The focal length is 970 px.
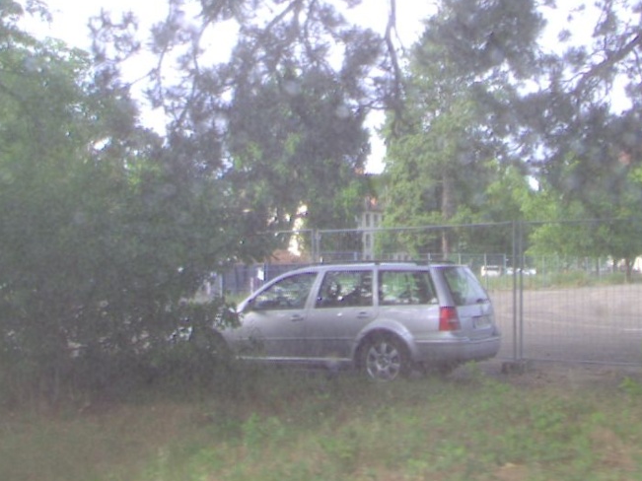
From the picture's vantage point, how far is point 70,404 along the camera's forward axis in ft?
29.4

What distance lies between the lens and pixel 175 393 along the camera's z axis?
30.4 ft

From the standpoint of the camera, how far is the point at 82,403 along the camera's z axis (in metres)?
8.96

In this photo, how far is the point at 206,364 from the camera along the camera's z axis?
993 centimetres

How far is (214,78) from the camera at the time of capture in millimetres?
8939

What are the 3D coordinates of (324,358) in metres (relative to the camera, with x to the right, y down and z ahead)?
(0.04, 1.37, 11.63)

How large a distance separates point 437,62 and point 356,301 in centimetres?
311

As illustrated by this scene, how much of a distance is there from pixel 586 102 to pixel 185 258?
7.40 m

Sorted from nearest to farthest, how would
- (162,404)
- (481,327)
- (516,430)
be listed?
(516,430), (162,404), (481,327)

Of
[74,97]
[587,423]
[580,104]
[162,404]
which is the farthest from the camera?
[580,104]

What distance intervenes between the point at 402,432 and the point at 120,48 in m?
3.84

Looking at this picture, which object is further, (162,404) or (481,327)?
(481,327)

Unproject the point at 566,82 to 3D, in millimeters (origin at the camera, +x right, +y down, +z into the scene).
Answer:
(3222, -1990, 12854)

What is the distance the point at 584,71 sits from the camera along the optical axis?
12050 millimetres

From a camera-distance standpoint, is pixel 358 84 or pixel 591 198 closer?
pixel 358 84

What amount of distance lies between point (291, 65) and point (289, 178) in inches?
53.5

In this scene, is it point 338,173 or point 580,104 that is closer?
point 338,173

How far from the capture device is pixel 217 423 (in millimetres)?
8004

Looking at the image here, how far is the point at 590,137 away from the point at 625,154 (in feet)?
3.21

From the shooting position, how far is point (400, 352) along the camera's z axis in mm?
11155

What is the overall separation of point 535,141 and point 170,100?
21.5ft

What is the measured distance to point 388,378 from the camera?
35.4 feet

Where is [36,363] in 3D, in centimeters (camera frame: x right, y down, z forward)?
(-253, 105, 853)
